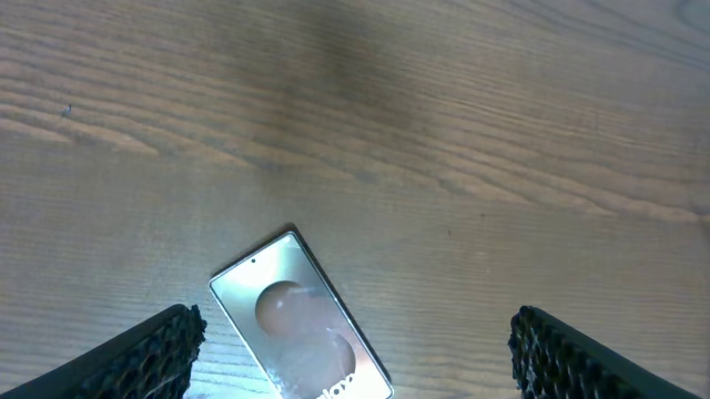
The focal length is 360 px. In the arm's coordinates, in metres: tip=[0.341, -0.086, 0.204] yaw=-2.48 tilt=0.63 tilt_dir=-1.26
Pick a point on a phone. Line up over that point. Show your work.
Phone: at (280, 300)
Going straight down, the gripper lands at: (294, 273)
Gap right in the picture ≈ -0.010 m
Gap up in the picture ≈ -0.021 m
Picture right, in the arm's axes = (cos(yaw), sin(yaw)) = (cos(-2.48), sin(-2.48)) = (-0.789, -0.614)
Picture up, in the arm's axes = (-sin(yaw), cos(yaw)) = (0.614, -0.789)
Move = gap right × picture right + gap up × picture up = -0.010 × (-0.789, -0.614) + (-0.021) × (0.614, -0.789) = (-0.005, 0.023) m
Target = tip + move = (0.341, -0.086) + (-0.005, 0.023) = (0.336, -0.063) m
Length of the move = √((-0.005)² + 0.023²) = 0.024 m
Already lined up (within 0.02 m)? 0.024 ≥ 0.02, so no
